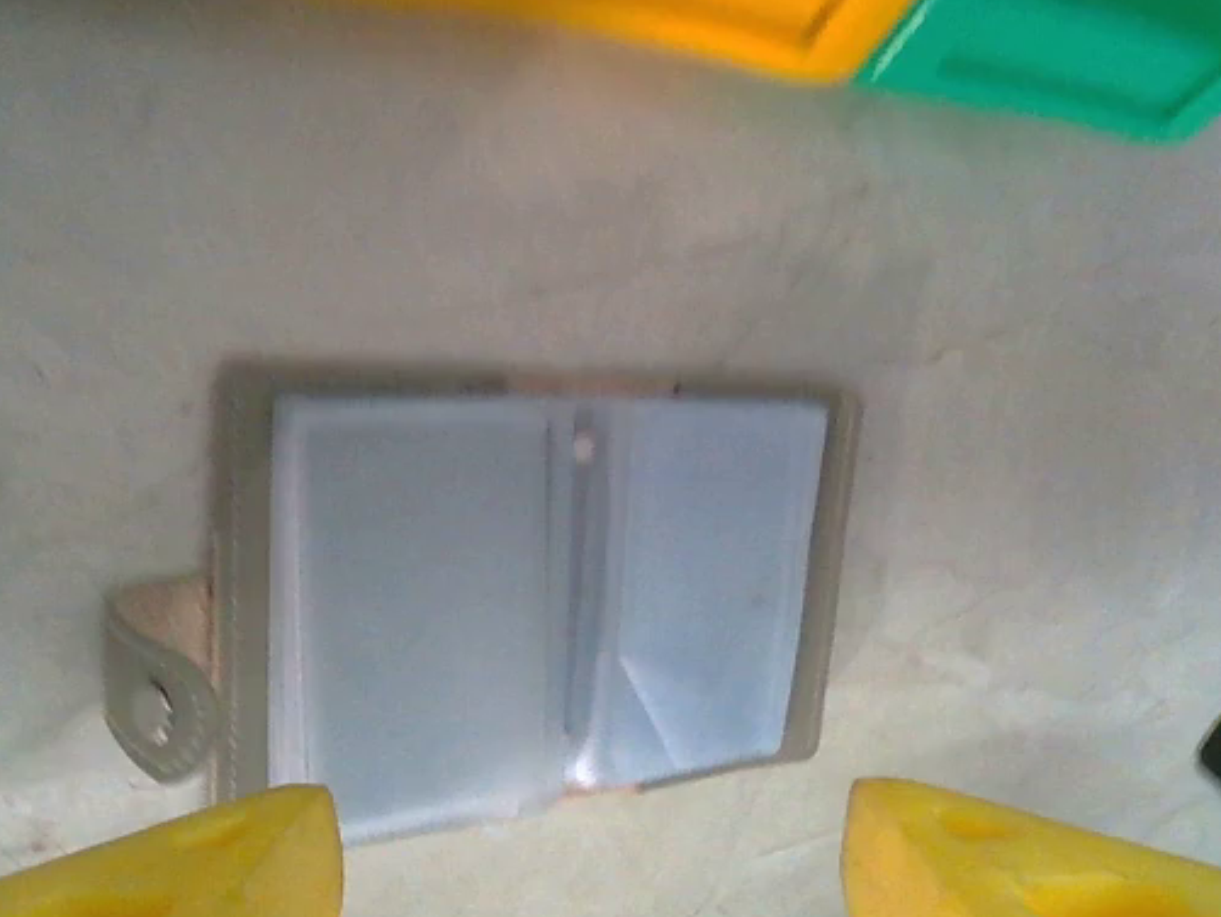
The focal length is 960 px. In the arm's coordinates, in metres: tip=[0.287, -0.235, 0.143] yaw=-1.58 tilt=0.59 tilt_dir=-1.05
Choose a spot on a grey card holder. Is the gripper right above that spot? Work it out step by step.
Grey card holder: at (494, 594)
Spot straight below the gripper: (295, 562)
Gap right in the image ≈ 0.041 m
Gap up in the image ≈ -0.012 m
Image right, in the arm's axes = (cos(yaw), sin(yaw)) = (cos(-1.58), sin(-1.58)) = (-0.009, -1.000)
Image up, in the arm's axes = (-sin(yaw), cos(yaw)) = (1.000, -0.009)
Move = gap right × image right + gap up × image up = 0.041 × (-0.009, -1.000) + (-0.012) × (1.000, -0.009) = (-0.012, -0.041) m
Target = tip + move = (0.287, -0.235) + (-0.012, -0.041) = (0.275, -0.276) m
Distance to move = √((-0.012)² + (-0.041)²) = 0.043 m
Lined up (within 0.02 m)? 0.043 ≥ 0.02, so no
